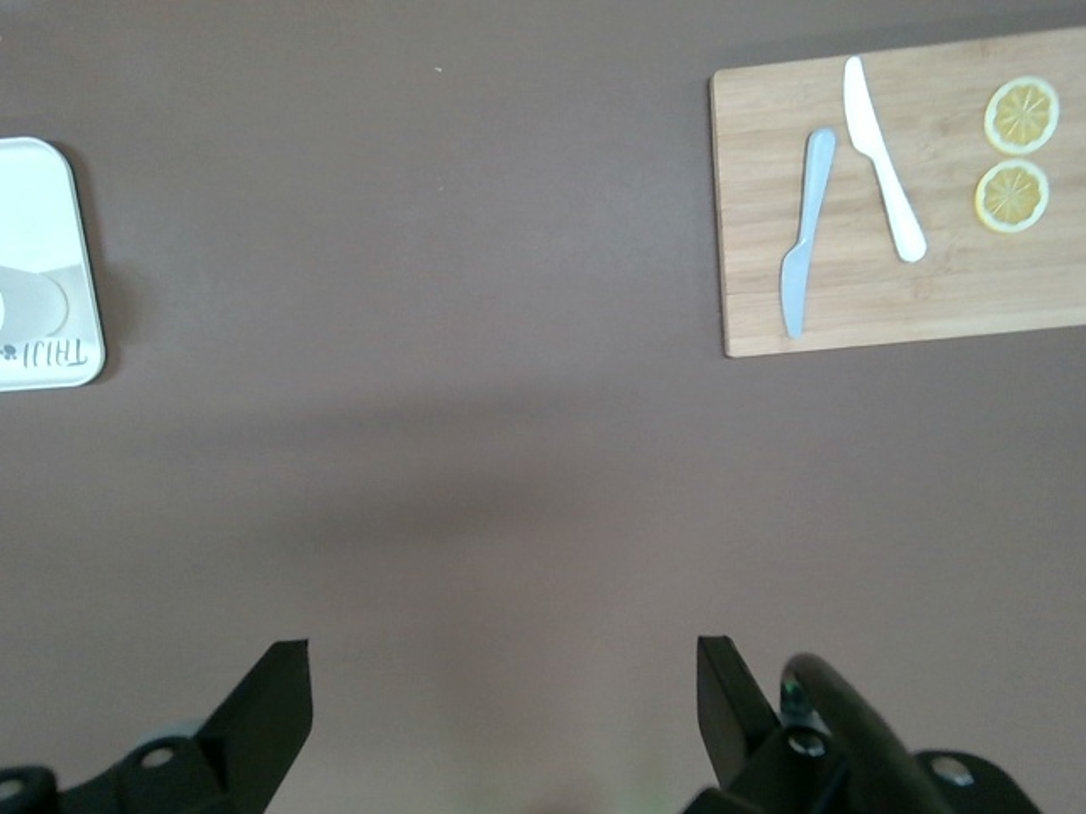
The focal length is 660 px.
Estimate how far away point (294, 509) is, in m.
0.627
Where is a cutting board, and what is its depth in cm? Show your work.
Location: (900, 287)
Edges: (892, 52), (919, 340)
Apparent span = √((919 - 892)² + (340 - 52)²) = 289 px
Real span ≈ 23.9 cm
Depth = focal length · real span / apparent span = 660 · 23.9 / 289 = 54.6 cm
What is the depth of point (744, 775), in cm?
9.7
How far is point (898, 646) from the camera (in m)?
0.626
